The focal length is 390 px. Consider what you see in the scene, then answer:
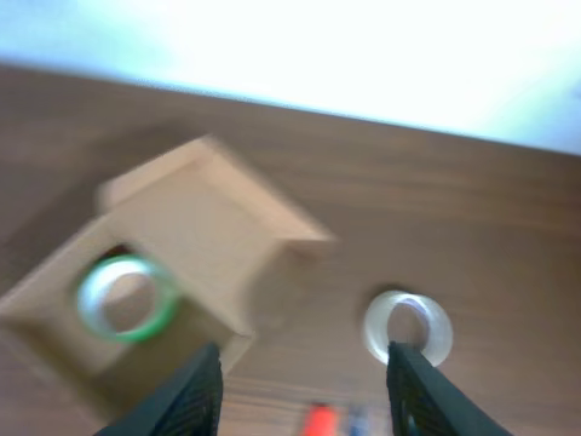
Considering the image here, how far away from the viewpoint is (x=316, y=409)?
1.487 feet

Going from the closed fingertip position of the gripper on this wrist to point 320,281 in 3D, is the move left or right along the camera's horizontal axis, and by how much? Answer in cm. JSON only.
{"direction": "right", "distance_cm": 3.5}

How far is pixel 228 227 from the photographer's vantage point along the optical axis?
520 mm

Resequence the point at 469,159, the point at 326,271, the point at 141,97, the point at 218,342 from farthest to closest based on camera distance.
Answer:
the point at 469,159 > the point at 141,97 > the point at 326,271 > the point at 218,342

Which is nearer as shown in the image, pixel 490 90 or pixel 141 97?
pixel 490 90

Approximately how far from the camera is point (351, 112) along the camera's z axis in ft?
1.99

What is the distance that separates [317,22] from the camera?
0.46 m

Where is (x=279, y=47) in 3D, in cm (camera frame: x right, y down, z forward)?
(-1.4, -21.7, 50.0)

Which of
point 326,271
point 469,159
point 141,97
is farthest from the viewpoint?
point 469,159

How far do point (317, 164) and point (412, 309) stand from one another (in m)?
0.24

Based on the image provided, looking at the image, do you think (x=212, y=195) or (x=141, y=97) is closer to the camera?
(x=212, y=195)

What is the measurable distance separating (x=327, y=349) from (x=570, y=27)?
465mm

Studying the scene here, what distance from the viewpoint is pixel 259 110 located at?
592 millimetres

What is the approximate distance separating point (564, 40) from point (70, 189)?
2.058ft

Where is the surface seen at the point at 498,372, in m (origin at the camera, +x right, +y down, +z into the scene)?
(0.271, 0.202, 0.499)

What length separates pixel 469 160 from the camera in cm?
61.4

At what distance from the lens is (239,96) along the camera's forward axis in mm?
596

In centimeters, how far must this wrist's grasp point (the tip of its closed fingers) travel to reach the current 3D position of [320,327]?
41.0

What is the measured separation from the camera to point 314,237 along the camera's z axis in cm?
51.7

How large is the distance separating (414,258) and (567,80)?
1.011 ft

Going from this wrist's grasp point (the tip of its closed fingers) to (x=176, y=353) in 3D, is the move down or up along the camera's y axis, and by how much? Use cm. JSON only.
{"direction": "down", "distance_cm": 12.1}

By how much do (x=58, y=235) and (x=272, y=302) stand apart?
0.27 m

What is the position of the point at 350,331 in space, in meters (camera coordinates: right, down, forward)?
(0.076, 0.143, 0.493)

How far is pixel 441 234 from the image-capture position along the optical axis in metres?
0.56

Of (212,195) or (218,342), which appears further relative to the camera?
(212,195)

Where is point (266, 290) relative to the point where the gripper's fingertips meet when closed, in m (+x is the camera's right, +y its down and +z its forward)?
(-0.033, 0.056, 0.403)

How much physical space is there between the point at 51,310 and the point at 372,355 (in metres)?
0.38
